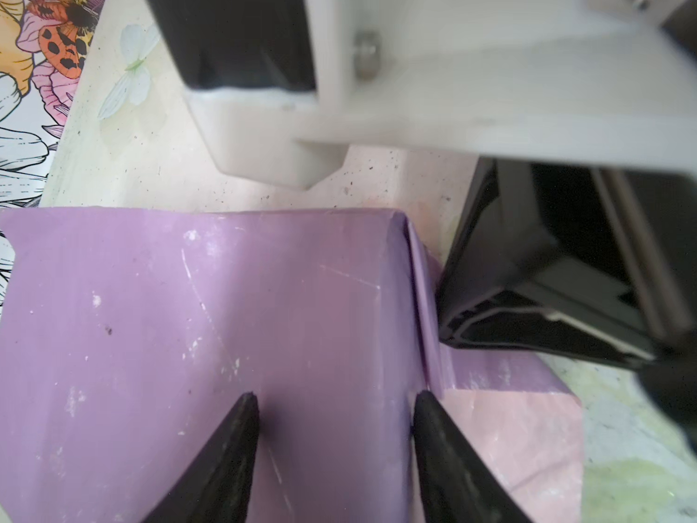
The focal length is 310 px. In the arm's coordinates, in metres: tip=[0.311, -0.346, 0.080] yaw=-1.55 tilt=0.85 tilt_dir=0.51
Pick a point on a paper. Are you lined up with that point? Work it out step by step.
Paper: pixel (192, 326)
Spot straight below the gripper: (335, 414)
Gap right in the image ≈ -0.051 m
Gap up in the image ≈ 0.024 m
Image right, in the arm's axes = (cos(yaw), sin(yaw)) = (cos(-1.55), sin(-1.55)) = (0.021, -1.000)
Image up, in the arm's axes = (-sin(yaw), cos(yaw)) = (1.000, 0.021)
Move = gap right × image right + gap up × image up = -0.051 × (0.021, -1.000) + 0.024 × (1.000, 0.021) = (0.023, 0.052) m
New position = tip + move = (0.311, -0.346) + (0.023, 0.052) = (0.334, -0.294) m
Distance to move = √(0.023² + 0.052²) = 0.057 m
Lined up (within 0.02 m)? 0.057 ≥ 0.02, so no
